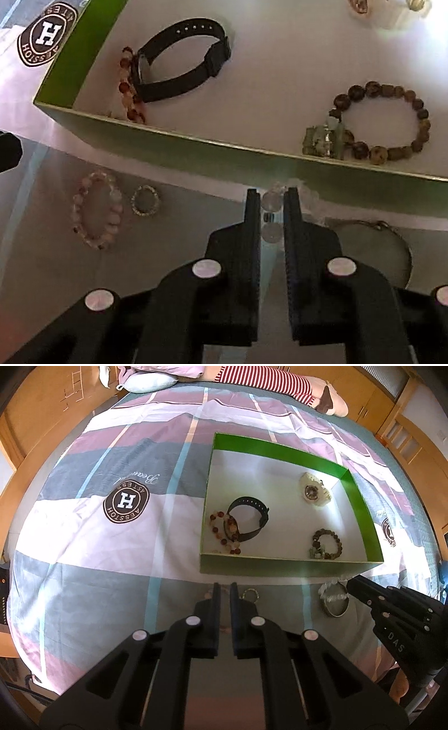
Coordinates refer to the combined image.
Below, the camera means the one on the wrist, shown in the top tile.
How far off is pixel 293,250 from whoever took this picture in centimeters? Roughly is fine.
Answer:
9
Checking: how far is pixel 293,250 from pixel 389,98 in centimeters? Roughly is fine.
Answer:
17
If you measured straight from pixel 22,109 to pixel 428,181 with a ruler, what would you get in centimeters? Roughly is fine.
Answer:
34
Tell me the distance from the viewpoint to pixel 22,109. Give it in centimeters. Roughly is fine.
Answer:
31
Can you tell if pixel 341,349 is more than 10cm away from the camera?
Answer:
yes
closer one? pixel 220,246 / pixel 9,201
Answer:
pixel 220,246
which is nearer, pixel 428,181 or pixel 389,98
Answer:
pixel 428,181
